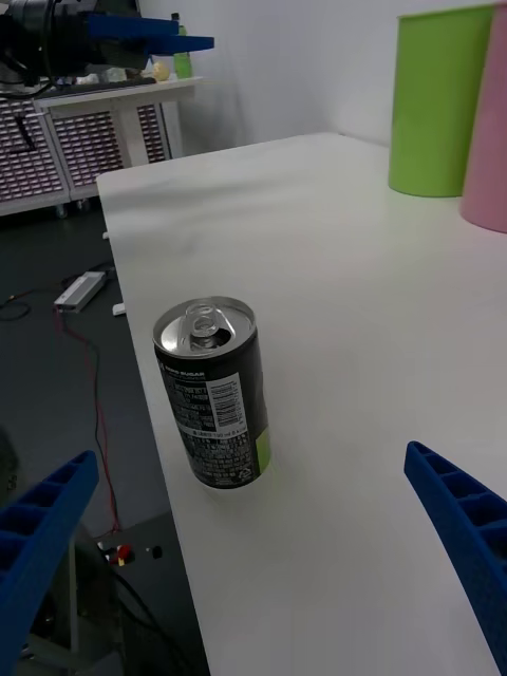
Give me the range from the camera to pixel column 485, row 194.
19.3 inches

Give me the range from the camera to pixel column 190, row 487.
9.9 inches

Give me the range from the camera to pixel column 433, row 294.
15.6 inches

